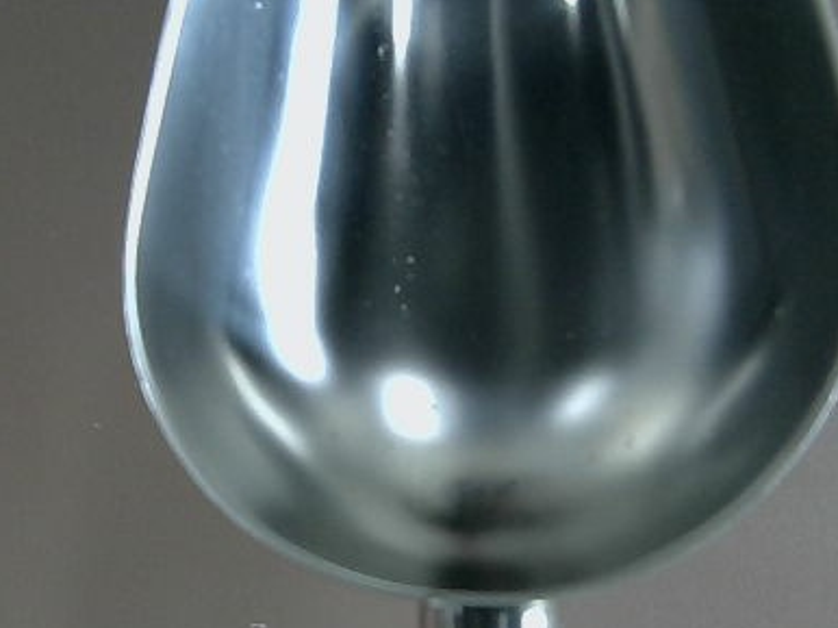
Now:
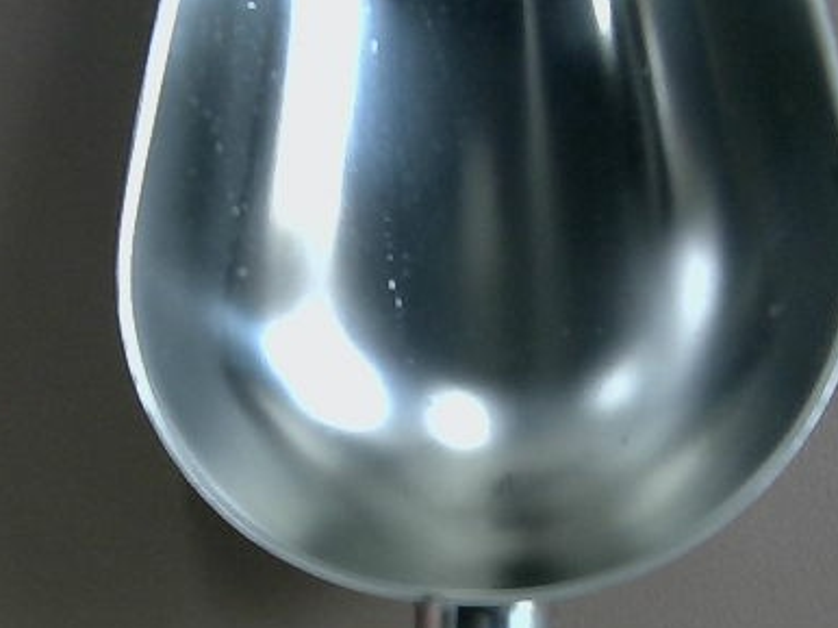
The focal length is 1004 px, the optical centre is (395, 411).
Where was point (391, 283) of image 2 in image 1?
moved
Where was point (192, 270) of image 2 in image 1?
moved
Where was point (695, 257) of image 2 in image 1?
moved
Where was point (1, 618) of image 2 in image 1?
[153, 525]
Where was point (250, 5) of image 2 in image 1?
moved
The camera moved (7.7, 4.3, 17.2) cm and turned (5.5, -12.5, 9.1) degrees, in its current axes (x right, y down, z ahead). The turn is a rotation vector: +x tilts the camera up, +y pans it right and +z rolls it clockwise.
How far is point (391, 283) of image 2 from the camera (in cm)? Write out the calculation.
Match in image 1: it moved, so can't triangulate
Depth by eye ≈ 14.2 cm
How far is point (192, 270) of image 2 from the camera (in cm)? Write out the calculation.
Match in image 1: it moved, so can't triangulate
Depth by eye ≈ 13.5 cm
